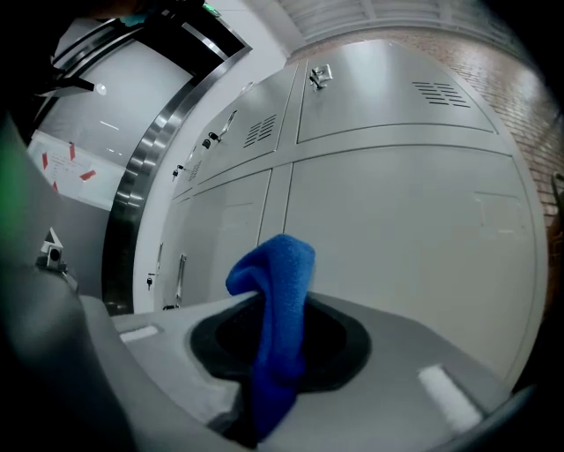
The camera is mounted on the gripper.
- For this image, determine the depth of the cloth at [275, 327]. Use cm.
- 8 cm
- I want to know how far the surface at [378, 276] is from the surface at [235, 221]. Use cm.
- 18 cm
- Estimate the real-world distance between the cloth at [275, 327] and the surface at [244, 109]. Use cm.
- 49 cm
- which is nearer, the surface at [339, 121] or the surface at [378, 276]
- the surface at [378, 276]
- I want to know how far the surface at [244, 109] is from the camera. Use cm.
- 31 cm
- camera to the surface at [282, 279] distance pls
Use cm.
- 9 cm
